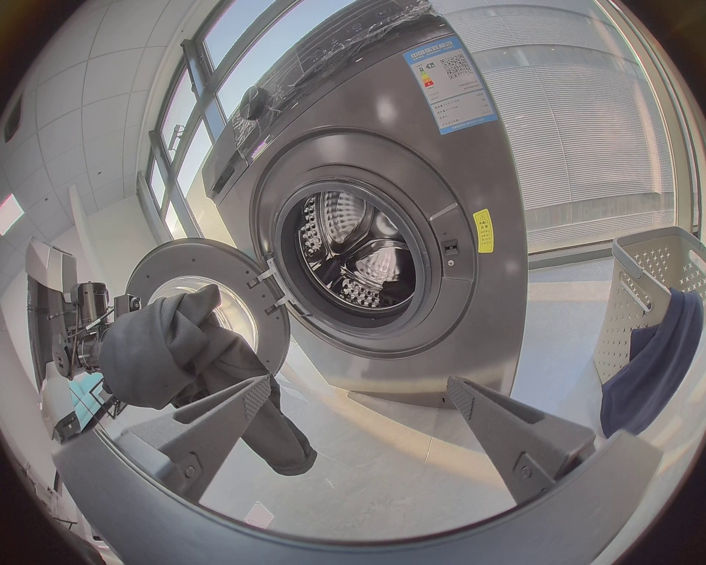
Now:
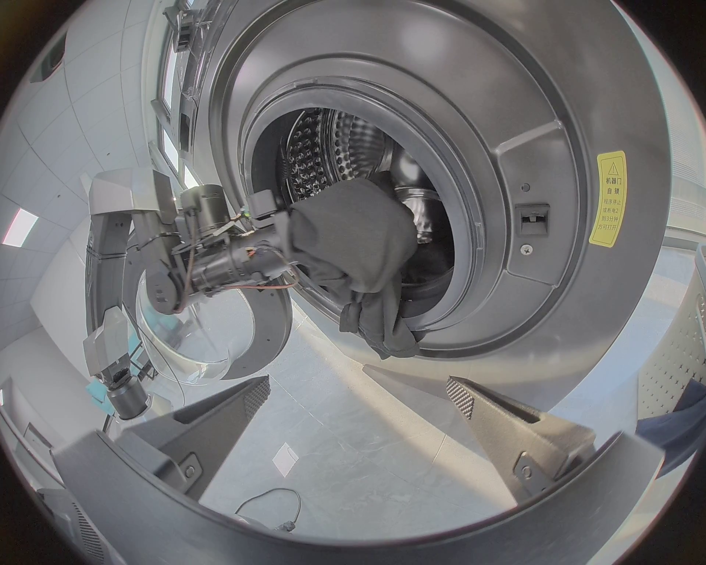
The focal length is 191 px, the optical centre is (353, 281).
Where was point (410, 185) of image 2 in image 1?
[384, 238]
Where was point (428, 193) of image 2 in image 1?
[396, 243]
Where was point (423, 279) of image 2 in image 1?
[398, 301]
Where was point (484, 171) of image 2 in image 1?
[425, 228]
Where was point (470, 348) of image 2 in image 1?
[435, 339]
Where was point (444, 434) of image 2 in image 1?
[430, 436]
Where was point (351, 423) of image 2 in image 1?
[342, 444]
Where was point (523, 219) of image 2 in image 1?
[446, 248]
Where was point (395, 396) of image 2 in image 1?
[380, 414]
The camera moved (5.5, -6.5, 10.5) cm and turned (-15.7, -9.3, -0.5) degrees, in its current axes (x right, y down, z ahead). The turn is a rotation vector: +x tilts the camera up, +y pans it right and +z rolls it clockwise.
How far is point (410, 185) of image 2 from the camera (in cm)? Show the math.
Match in image 1: (384, 238)
Lens distortion: too large to triangulate
Estimated depth ~ 39.3 cm
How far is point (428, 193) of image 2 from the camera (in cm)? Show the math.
Match in image 1: (396, 243)
Lens distortion: too large to triangulate
Estimated depth ~ 37.7 cm
